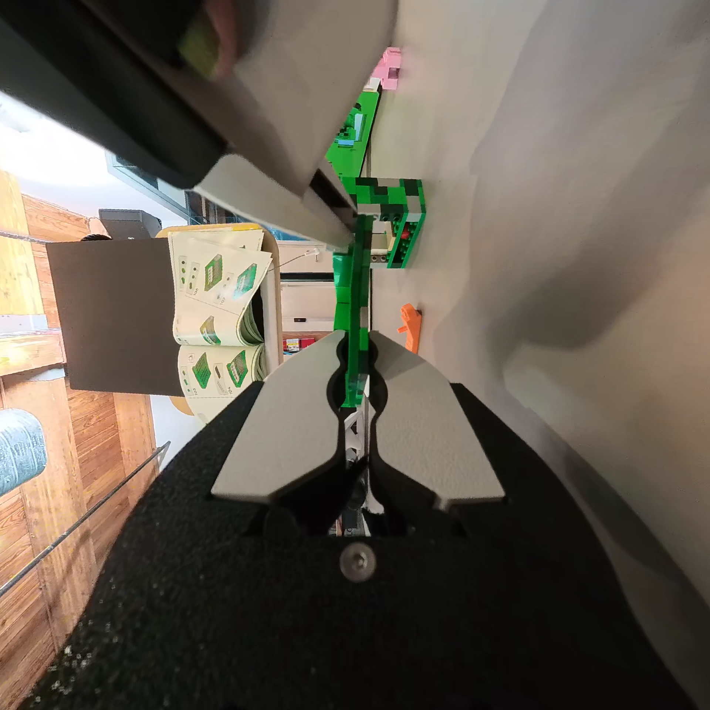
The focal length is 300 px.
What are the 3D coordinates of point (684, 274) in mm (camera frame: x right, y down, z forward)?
(67, -16, 60)

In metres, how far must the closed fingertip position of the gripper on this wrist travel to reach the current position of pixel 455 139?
0.121

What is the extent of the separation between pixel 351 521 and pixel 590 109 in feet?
2.744

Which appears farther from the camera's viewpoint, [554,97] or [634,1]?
[554,97]

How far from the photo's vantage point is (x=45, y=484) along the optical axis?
260.1 centimetres

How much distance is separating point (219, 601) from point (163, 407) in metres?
4.628

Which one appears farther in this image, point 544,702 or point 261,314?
point 261,314

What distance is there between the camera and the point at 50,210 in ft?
9.585

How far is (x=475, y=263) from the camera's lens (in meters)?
0.142

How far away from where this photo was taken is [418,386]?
0.307ft

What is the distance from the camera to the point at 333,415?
8.3 cm

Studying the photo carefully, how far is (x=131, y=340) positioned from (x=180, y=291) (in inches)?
5.92

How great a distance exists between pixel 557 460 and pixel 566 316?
0.045 meters

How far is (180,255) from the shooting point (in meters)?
0.510

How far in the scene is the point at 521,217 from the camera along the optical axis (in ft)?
0.357

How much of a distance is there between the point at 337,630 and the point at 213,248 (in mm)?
545

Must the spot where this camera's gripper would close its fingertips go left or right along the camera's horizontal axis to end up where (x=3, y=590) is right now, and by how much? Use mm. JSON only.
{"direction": "left", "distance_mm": 2278}

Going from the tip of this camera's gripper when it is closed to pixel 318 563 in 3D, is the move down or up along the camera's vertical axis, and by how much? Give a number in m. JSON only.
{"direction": "down", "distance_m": 0.044}

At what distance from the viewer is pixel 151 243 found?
1.700 feet

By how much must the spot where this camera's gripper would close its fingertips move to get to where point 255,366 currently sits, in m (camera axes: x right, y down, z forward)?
(-0.157, 0.027, 0.325)

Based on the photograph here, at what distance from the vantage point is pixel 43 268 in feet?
9.336

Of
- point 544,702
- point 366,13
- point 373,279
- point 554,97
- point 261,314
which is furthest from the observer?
point 261,314

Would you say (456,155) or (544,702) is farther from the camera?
(456,155)

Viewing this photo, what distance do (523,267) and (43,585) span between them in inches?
177.92

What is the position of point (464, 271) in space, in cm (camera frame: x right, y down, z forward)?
(5.6, -4.3, 15.4)

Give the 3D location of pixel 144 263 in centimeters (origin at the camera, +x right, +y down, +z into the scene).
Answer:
(-37.3, -16.2, 52.8)

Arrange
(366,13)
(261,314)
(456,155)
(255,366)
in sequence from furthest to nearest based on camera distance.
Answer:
(261,314) > (255,366) > (456,155) > (366,13)
